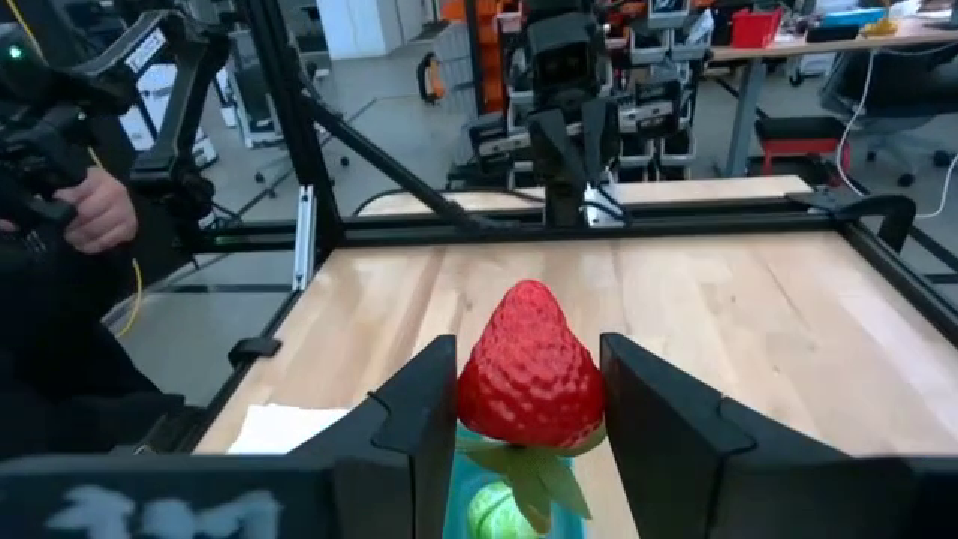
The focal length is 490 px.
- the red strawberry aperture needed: 0.027 metres
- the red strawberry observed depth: 0.091 metres
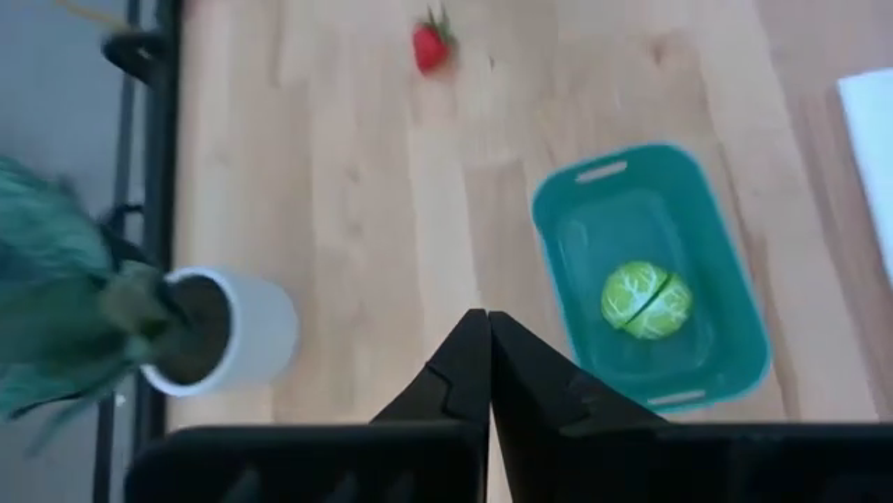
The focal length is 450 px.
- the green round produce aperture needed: 0.051 metres
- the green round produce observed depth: 0.277 metres
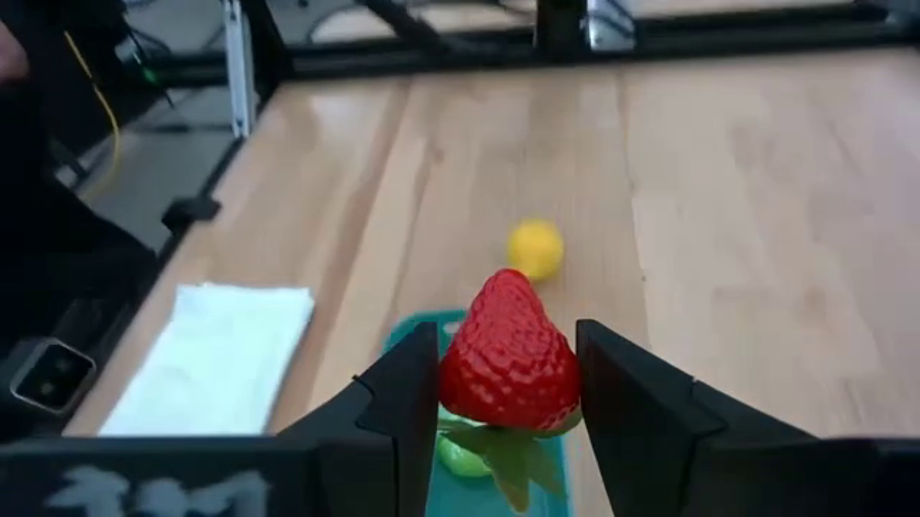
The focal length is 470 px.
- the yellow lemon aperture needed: 0.040 metres
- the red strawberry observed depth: 0.089 metres
